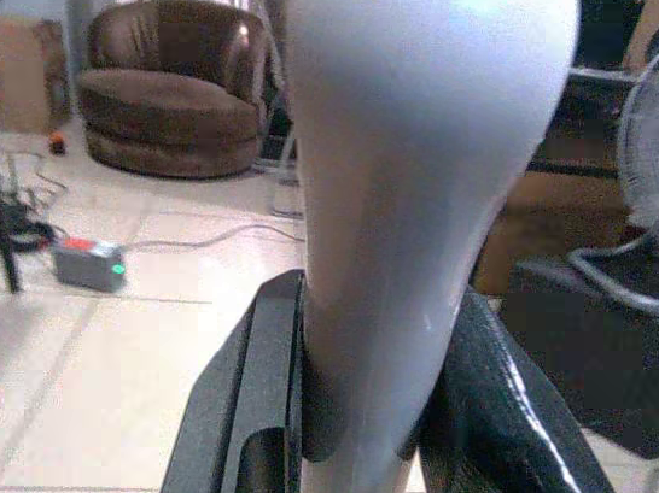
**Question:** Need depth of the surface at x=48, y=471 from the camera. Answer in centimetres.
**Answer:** Approximately 77.0 cm.

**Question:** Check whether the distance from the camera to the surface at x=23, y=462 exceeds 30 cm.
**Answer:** Yes

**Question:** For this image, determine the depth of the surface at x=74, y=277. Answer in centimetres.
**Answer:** Maybe 117.3 cm.

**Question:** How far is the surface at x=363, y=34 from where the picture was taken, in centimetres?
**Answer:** 5.4 cm from the camera.

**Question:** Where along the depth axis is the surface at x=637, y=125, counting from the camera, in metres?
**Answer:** Its depth is about 0.859 m.

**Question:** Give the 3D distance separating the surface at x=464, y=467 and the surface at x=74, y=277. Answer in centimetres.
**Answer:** They're about 128.3 cm apart.

